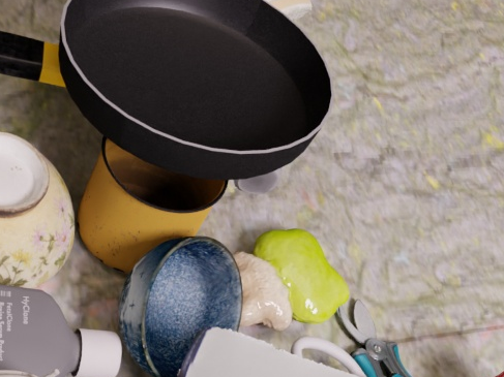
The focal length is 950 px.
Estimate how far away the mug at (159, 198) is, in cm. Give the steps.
Endpoints: (83, 192), (198, 232)
True size ~ 9.7 cm
Size in the image = sqrt((198 - 83)**2 + (232 - 192)**2) = 122 px
Distance = focal length * true size / size in the image = 950 * 9.7 / 122 = 75.5 cm
